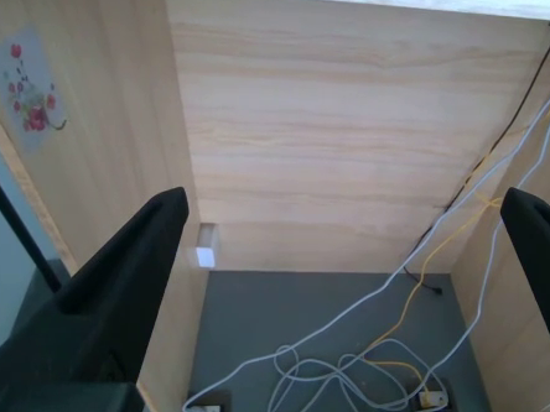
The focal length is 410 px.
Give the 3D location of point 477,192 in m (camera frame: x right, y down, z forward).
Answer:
(0.471, -0.029, 0.943)

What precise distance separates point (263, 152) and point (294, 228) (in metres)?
0.237

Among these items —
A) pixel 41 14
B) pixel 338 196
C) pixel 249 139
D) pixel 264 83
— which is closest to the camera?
pixel 41 14

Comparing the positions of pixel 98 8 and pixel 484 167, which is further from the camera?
pixel 484 167

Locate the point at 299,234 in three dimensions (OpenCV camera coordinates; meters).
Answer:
(0.063, 0.076, 1.049)

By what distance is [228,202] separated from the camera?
971 millimetres

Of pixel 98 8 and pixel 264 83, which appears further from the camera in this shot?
pixel 264 83

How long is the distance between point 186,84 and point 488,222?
73.9 centimetres

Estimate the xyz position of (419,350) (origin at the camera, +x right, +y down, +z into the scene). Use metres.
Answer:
(0.360, 0.363, 1.010)

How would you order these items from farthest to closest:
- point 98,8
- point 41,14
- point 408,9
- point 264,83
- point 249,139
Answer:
point 249,139
point 264,83
point 408,9
point 98,8
point 41,14

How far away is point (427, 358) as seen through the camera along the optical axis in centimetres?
99.9

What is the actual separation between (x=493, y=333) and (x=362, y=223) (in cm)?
40.0

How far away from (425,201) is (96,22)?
30.35 inches

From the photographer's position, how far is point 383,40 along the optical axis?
0.720 m

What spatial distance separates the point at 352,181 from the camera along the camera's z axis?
931 mm

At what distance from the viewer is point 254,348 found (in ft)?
3.316

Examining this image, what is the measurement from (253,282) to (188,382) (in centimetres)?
29.0

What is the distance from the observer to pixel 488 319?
0.958m

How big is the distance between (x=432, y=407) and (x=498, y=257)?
0.378 metres

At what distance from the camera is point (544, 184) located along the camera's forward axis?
0.785m

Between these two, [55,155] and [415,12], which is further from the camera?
[415,12]

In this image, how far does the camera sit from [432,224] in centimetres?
102.4

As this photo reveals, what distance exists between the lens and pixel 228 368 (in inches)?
38.61
